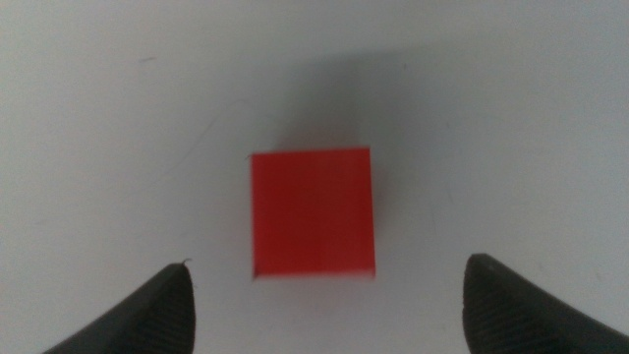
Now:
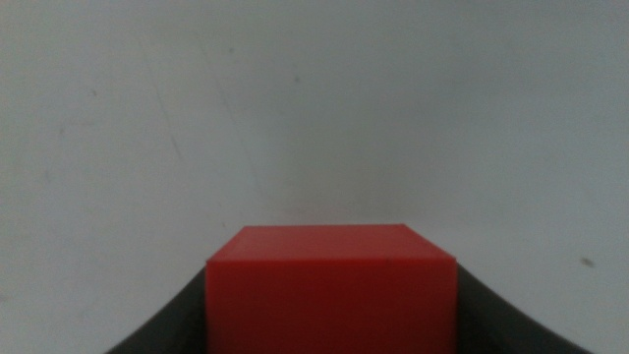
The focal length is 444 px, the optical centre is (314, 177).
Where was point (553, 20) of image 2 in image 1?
out of view
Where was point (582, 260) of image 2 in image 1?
out of view
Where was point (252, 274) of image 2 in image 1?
moved
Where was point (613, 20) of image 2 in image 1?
out of view
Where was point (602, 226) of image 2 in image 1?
out of view
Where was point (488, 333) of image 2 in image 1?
on the gripper
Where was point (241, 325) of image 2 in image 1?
moved
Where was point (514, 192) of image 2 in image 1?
out of view
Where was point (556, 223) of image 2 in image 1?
out of view
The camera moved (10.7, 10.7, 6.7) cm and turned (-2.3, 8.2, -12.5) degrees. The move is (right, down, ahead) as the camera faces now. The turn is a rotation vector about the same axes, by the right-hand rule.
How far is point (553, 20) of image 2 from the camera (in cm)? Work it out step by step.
In image 1: out of view, so can't triangulate
Estimated depth ≈ 19.1 cm
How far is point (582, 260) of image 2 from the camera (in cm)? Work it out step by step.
In image 1: out of view, so can't triangulate
Estimated depth ≈ 19.0 cm
